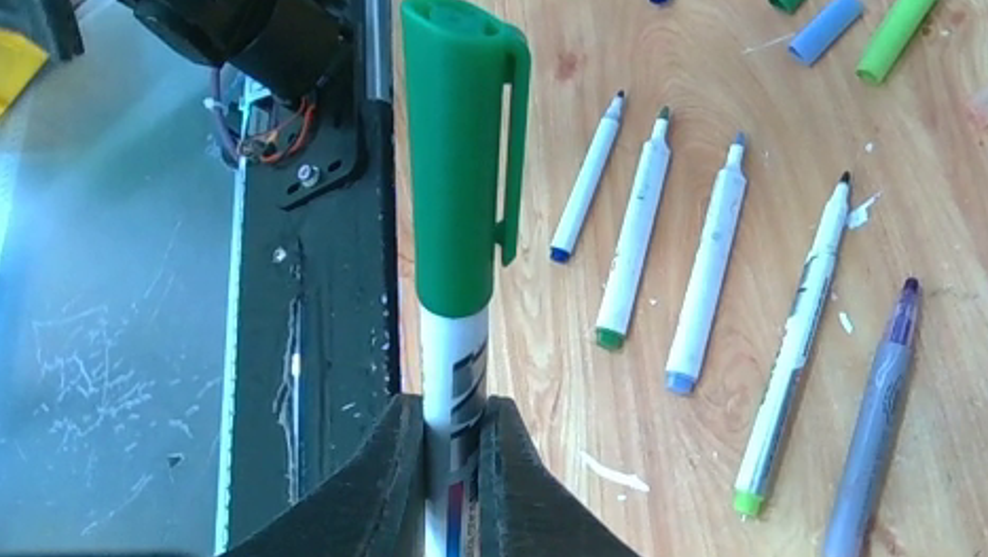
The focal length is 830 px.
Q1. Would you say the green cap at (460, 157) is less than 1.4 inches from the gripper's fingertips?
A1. No

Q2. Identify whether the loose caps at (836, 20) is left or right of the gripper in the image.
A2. The answer is right.

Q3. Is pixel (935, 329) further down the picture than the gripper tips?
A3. No.

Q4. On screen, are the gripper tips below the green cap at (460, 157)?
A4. Yes.

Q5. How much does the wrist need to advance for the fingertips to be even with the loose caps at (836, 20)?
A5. Roughly 0.222 metres ahead of the tips.

